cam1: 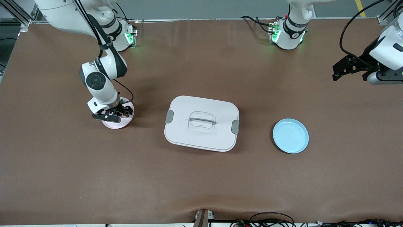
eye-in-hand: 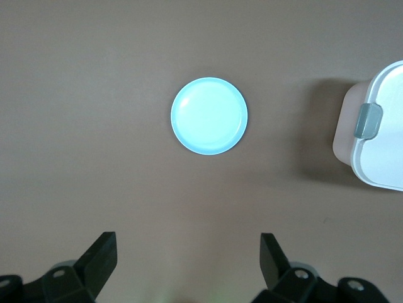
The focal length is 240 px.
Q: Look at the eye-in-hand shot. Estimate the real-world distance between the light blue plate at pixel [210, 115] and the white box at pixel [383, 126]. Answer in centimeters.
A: 35.6 centimeters.
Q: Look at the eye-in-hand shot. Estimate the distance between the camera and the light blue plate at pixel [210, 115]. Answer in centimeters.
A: 60.0 centimeters.
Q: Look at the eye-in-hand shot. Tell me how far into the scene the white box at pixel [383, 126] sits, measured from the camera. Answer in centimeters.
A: 44.9 centimeters.
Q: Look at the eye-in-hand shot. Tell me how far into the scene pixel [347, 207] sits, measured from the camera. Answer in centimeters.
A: 64.1 centimeters.
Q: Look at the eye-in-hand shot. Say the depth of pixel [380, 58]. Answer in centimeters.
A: 57.6 centimeters.
